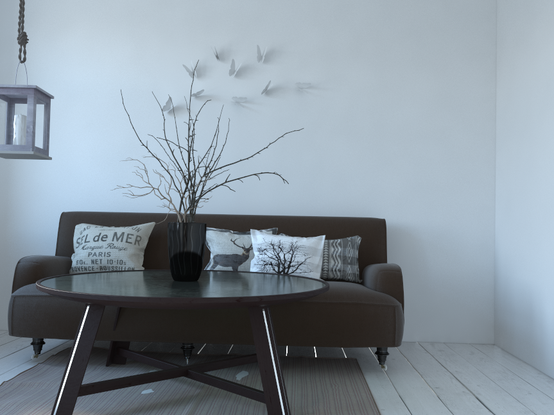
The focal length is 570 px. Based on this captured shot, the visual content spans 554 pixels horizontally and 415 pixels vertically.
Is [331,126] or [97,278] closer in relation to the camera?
[97,278]

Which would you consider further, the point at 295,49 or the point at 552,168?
the point at 295,49

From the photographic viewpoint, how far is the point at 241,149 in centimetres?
395

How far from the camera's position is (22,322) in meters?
2.99

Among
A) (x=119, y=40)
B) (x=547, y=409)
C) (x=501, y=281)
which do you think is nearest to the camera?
(x=547, y=409)

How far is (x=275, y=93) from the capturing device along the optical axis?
3.95 m

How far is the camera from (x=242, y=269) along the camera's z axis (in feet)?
11.2

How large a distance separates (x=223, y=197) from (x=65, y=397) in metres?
1.99

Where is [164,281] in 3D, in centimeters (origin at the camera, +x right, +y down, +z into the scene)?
(-51, 34, 260)

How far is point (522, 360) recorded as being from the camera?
3.36m

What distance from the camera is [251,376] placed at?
2.86 m

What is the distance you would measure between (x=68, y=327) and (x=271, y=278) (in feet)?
3.58

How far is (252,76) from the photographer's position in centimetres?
396

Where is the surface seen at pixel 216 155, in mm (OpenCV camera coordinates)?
(-419, -361, 3951)

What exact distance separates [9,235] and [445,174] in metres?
3.06

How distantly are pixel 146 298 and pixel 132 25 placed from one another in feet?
8.65

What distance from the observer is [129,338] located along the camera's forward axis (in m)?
2.94

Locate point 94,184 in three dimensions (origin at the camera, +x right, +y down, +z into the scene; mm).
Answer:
(-1279, -162, 3972)

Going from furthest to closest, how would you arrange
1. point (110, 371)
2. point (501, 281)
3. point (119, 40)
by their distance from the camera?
point (119, 40)
point (501, 281)
point (110, 371)

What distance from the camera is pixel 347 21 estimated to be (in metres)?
3.96

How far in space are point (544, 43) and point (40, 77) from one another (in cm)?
327

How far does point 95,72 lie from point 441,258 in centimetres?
273

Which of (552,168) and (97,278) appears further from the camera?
(552,168)
